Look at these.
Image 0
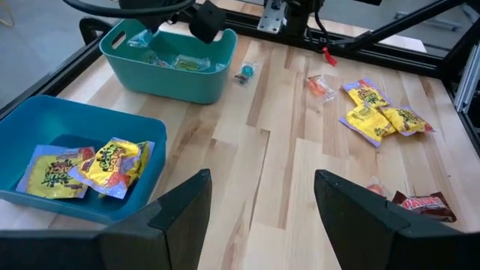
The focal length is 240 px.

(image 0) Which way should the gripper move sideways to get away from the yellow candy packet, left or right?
Left.
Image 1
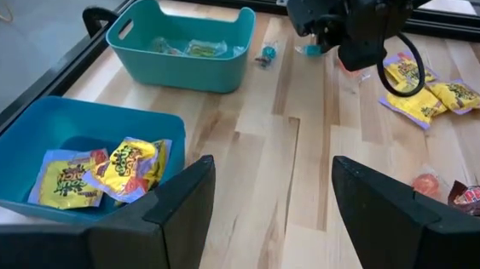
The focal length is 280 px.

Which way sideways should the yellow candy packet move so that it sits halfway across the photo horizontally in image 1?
Right.
